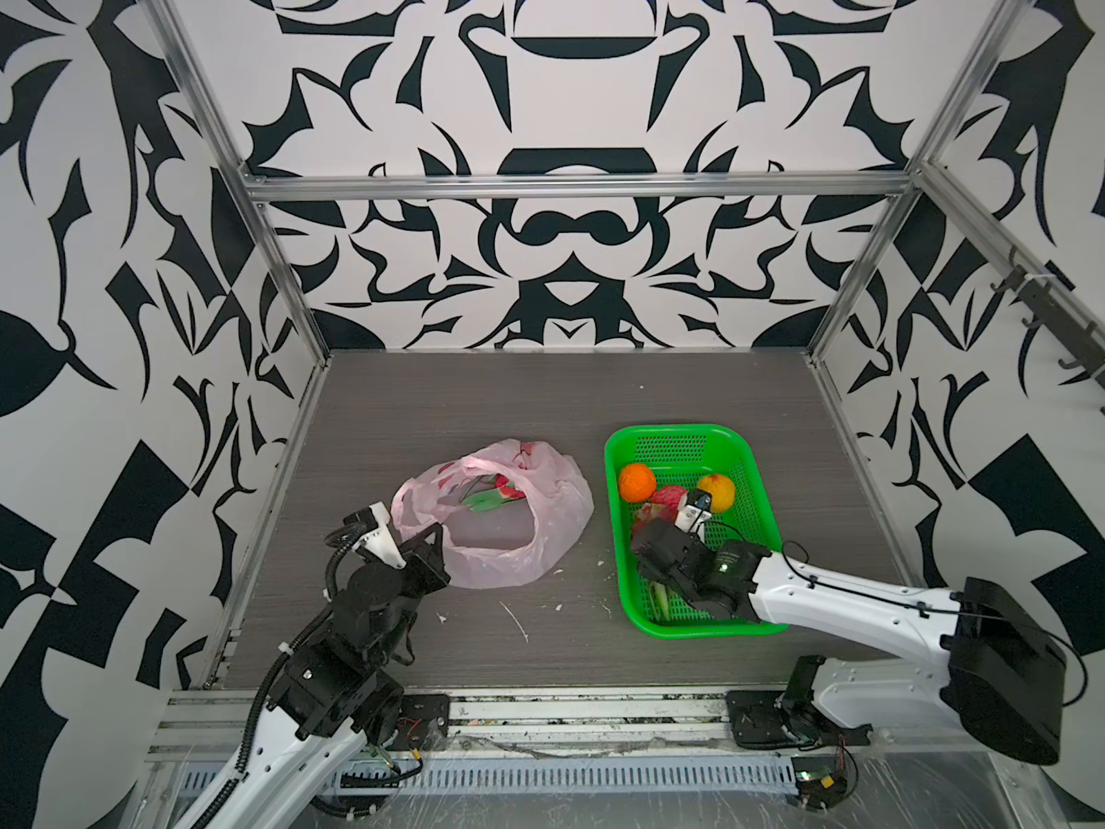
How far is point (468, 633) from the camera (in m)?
0.841
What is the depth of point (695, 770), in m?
0.720
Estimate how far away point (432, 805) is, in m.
0.691
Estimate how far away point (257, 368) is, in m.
1.035
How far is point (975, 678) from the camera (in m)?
0.409
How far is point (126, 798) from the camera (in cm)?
69.3
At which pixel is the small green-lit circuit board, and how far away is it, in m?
(822, 783), 0.713 m
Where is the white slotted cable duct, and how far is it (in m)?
(708, 774), 0.716 m
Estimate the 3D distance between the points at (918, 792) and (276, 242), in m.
1.384
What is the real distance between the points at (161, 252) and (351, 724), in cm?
71.1
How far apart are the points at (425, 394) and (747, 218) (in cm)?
79.1
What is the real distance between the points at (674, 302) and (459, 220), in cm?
50.9
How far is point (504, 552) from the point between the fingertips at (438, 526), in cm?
10.5
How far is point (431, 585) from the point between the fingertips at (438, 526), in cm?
10.5
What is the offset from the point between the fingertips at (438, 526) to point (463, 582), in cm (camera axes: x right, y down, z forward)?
2.6, 10.4, 6.7
